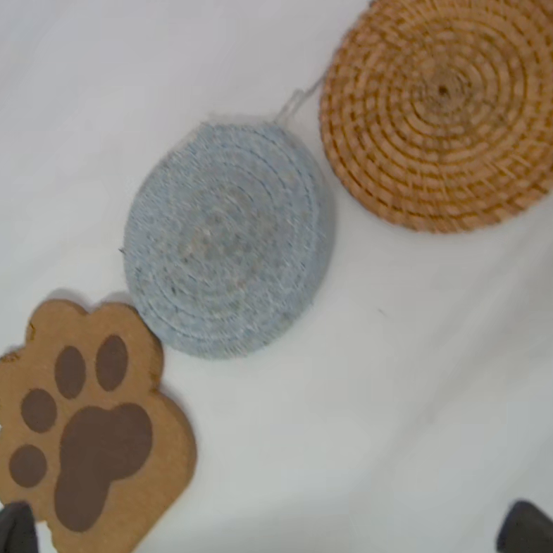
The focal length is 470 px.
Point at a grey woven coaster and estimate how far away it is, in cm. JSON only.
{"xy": [232, 210], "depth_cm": 22.2}
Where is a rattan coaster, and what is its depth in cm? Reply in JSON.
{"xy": [466, 73], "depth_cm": 19.3}
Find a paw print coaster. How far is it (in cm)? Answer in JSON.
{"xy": [95, 446], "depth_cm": 23.1}
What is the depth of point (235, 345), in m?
0.213
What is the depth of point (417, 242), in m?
0.195
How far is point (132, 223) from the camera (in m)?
0.242
